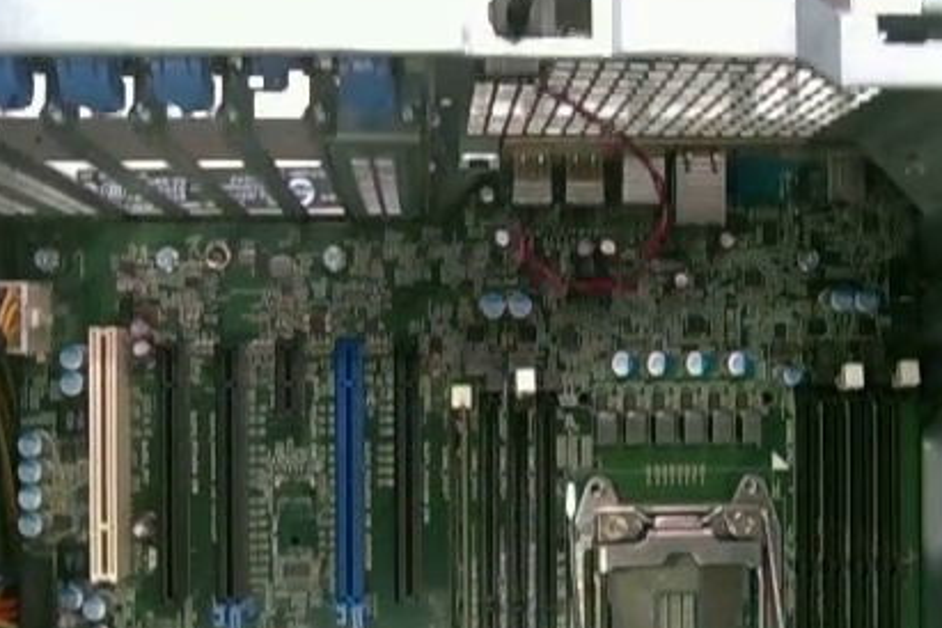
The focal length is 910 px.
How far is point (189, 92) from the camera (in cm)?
20.2
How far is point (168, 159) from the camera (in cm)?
23.7
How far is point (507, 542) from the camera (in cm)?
32.3
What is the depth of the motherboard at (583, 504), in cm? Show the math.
Real size ≈ 32.0 cm
Endpoints: (19, 528), (914, 491)
Apparent size = √((914 - 19)² + (528 - 491)²) = 896 px
Distance = focal length · real size / apparent size = 910 · 32.0 / 896 = 32.5 cm
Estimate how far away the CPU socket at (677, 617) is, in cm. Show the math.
Real size ≈ 7.7 cm
Endpoints: (573, 622), (786, 613)
Apparent size = √((786 - 573)² + (622 - 613)²) = 213 px
Distance = focal length · real size / apparent size = 910 · 7.7 / 213 = 32.9 cm
